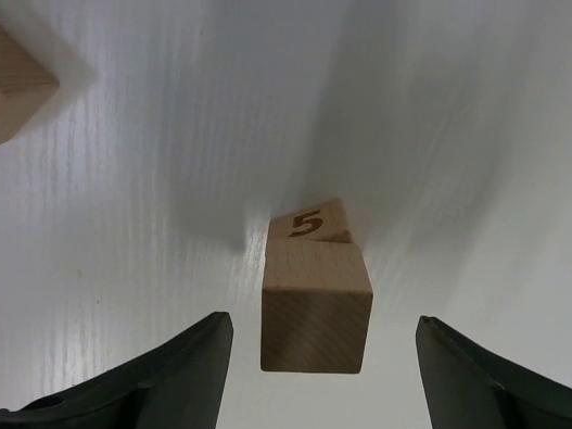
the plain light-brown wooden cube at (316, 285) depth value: 115 millimetres
